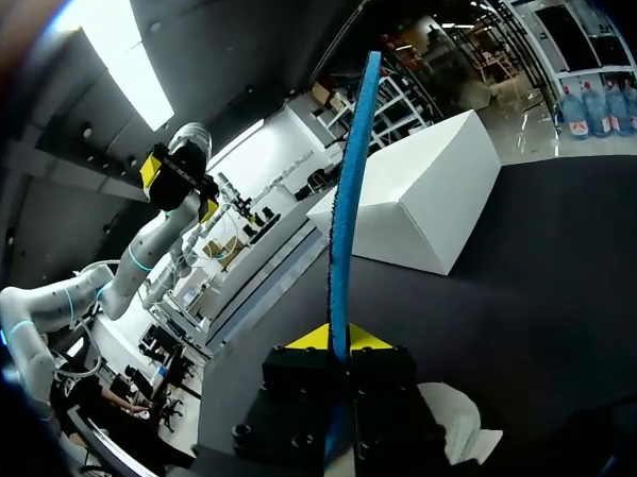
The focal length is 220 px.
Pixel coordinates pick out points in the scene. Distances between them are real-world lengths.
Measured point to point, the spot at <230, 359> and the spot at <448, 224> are 0.70 m apart.
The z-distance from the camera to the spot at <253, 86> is 3.91 m.
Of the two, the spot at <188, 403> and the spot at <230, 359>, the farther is the spot at <188, 403>.
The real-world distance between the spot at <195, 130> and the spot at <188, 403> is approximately 4.12 m.
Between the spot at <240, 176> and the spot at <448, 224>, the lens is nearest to the spot at <448, 224>.
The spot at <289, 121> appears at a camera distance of 4.56 m.
